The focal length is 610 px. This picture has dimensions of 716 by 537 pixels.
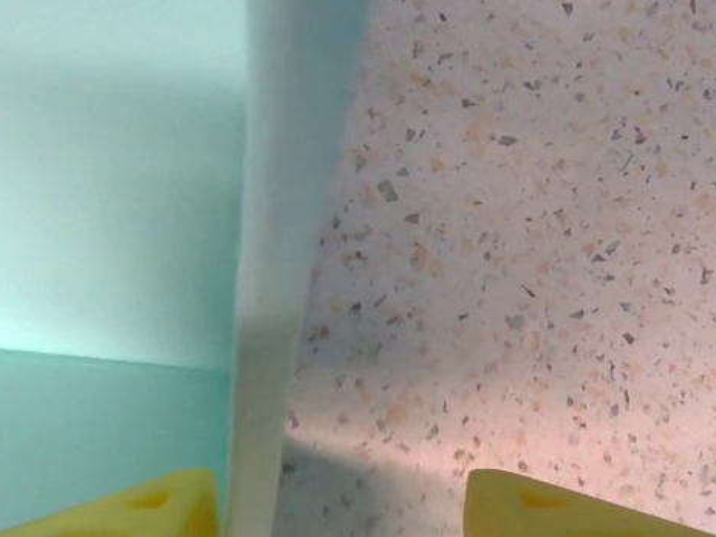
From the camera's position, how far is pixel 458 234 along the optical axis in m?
0.131

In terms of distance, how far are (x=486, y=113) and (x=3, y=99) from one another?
0.098 m

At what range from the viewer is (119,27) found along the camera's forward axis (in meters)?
0.119

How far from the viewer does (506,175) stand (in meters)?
0.132

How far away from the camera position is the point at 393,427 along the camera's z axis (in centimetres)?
13.1

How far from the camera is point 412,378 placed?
0.430 ft

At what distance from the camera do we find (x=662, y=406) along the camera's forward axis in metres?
0.142

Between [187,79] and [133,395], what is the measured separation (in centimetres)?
6.7

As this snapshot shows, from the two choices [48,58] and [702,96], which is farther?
[702,96]

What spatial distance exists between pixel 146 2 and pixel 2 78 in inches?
1.25

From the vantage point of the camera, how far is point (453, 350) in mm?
132

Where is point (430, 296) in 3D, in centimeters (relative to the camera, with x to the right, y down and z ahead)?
(1.5, 0.6, 13.0)

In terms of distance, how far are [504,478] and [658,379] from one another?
0.243 feet

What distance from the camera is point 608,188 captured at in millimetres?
136

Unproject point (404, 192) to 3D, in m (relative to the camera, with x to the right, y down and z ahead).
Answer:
(0.010, -0.016, 0.128)

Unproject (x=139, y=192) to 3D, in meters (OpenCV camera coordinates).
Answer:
(-0.045, -0.015, 0.122)

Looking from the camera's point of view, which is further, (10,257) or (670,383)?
(670,383)

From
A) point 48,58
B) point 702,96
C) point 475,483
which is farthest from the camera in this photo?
point 702,96

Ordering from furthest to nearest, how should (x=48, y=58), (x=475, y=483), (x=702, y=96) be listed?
1. (x=702, y=96)
2. (x=48, y=58)
3. (x=475, y=483)

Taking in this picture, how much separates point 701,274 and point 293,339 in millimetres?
94

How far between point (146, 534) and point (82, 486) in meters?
0.066

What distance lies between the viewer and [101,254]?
0.400ft
